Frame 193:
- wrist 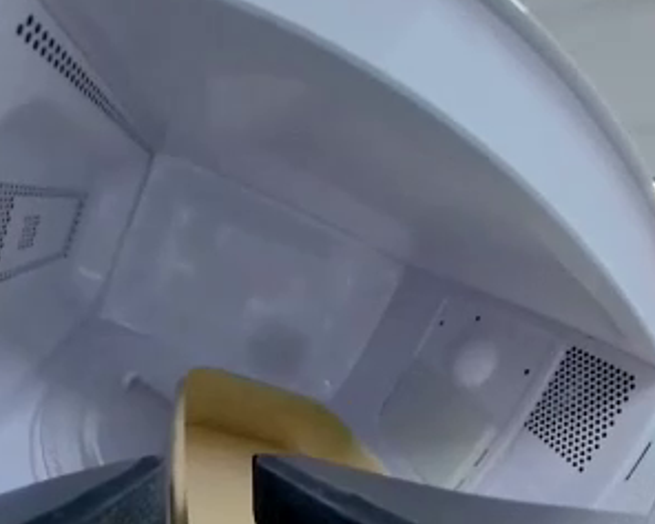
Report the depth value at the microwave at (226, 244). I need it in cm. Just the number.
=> 30
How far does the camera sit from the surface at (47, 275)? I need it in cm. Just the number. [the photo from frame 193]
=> 17
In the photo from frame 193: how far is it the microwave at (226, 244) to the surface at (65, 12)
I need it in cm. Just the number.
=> 25
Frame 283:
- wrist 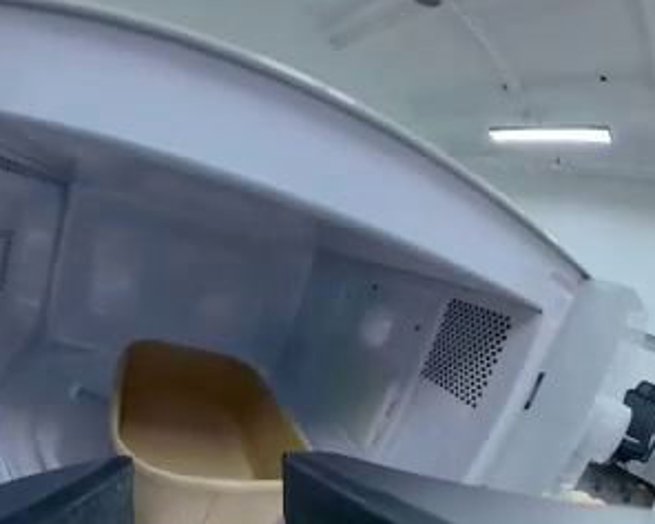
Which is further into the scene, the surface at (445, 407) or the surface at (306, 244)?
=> surface at (306, 244)
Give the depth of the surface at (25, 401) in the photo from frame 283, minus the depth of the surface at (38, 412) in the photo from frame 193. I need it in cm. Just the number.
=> 4
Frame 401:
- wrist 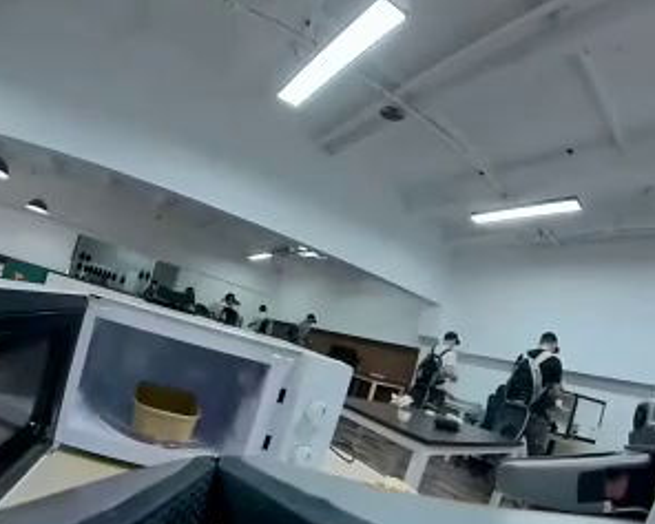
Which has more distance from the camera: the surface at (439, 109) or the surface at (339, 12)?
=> surface at (439, 109)
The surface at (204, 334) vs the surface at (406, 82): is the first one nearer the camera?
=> yes
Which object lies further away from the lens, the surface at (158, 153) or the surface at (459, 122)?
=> surface at (459, 122)
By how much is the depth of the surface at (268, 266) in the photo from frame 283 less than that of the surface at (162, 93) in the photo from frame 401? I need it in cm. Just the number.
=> 248
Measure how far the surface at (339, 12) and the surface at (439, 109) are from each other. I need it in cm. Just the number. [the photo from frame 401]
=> 135
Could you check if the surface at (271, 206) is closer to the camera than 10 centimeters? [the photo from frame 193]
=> no
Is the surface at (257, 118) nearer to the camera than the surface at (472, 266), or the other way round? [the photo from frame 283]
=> surface at (257, 118)
